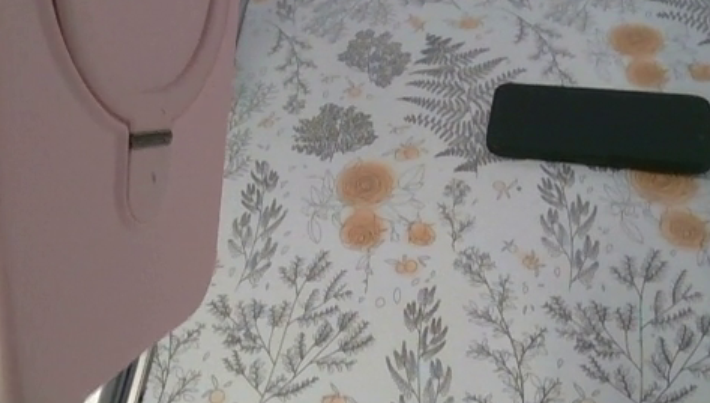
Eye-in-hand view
**Do you think point 18,250 or point 320,146 is closer to the camera?
(A) point 320,146
(B) point 18,250**
(B)

**Which one is more distant from the lens: point 478,191 or point 233,122?
(A) point 233,122
(B) point 478,191**
(A)

**how far apart point 18,250 and point 320,146
(A) 0.688 metres
(B) 0.397 metres**
(B)

